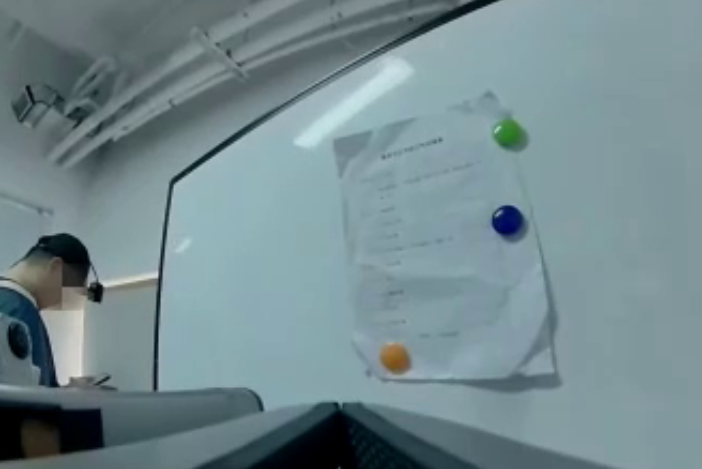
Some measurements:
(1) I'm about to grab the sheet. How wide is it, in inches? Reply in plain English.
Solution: The width across the sheet works out to 8 inches.
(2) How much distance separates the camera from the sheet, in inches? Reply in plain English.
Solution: The sheet lies at roughly 13 inches from the camera.
